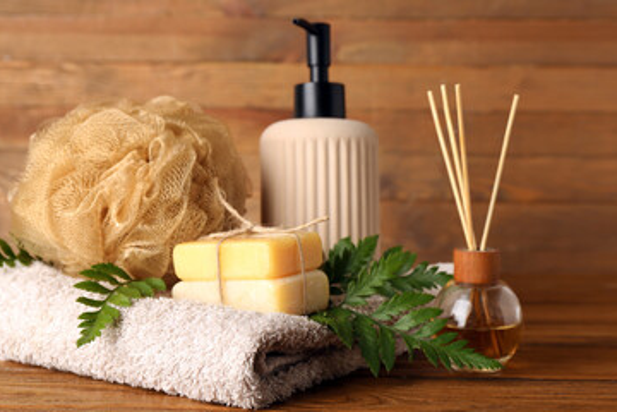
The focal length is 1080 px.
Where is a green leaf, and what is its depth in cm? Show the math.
Position in the image: (393, 309)
Opposite edges: (326, 260), (497, 368)
Size in pixels = sqrt((497 - 326)**2 + (368 - 260)**2) = 202 px
True size ~ 12.6 cm
Distance from the camera = focal length * true size / size in pixels = 1080 * 12.6 / 202 = 67.4 cm
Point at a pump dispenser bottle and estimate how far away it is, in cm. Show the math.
Position in the image: (321, 157)
Opposite edges: (309, 23), (328, 248)
Size in pixels = sqrt((328 - 309)**2 + (248 - 23)**2) = 226 px
True size ~ 16.9 cm
Distance from the camera = focal length * true size / size in pixels = 1080 * 16.9 / 226 = 80.8 cm
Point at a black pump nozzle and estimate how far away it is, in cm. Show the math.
Position in the image: (319, 79)
Opposite edges: (314, 23), (321, 115)
Size in pixels = sqrt((321 - 314)**2 + (115 - 23)**2) = 92 px
True size ~ 7.0 cm
Distance from the camera = focal length * true size / size in pixels = 1080 * 7.0 / 92 = 82.2 cm
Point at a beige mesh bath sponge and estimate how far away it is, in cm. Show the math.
Position in the image: (125, 184)
Opposite edges: (12, 213), (239, 157)
Size in pixels = sqrt((239 - 12)**2 + (213 - 157)**2) = 234 px
True size ~ 16.1 cm
Distance from the camera = focal length * true size / size in pixels = 1080 * 16.1 / 234 = 74.3 cm
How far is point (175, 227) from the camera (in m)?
0.74
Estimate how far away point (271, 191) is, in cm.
82.0
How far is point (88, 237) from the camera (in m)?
0.74
